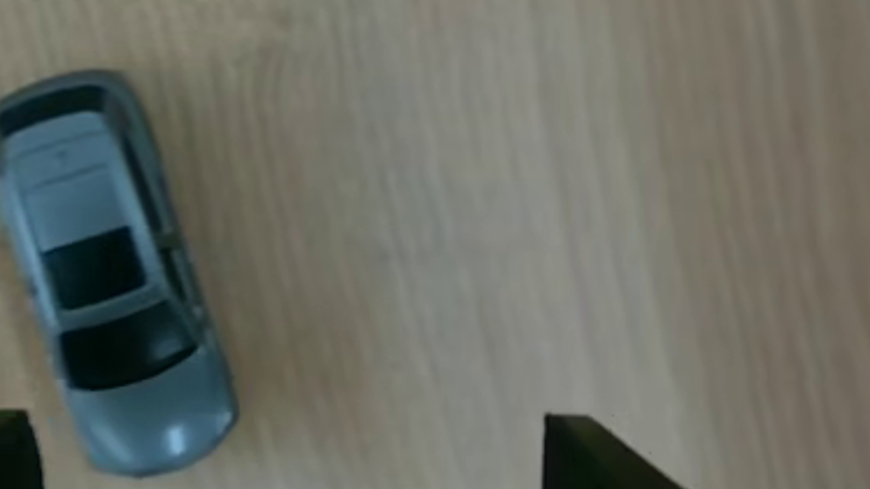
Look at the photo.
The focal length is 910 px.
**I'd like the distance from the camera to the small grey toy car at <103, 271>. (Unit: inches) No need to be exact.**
Maybe 5in.

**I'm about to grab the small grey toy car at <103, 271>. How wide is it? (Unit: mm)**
Something like 24mm.

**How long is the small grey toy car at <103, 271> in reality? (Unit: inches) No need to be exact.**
That's around 3in.

